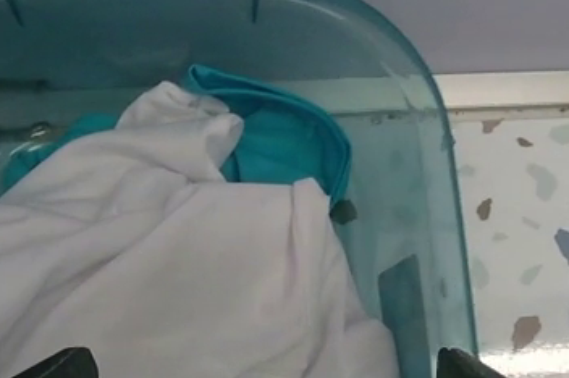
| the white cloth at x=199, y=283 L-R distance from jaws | 3.1 centimetres left |
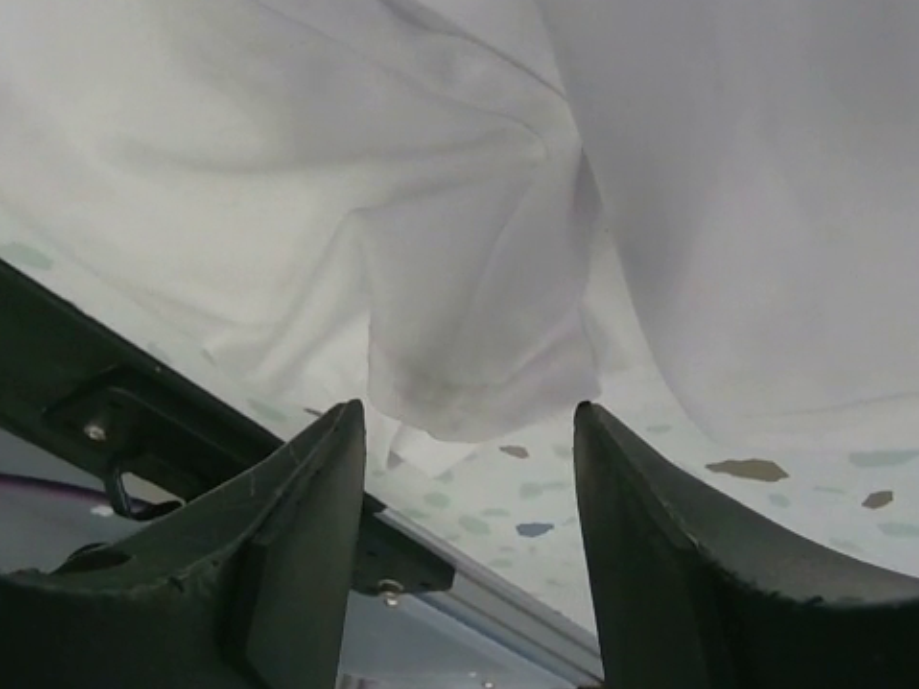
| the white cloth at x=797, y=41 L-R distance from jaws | 6.0 centimetres right |
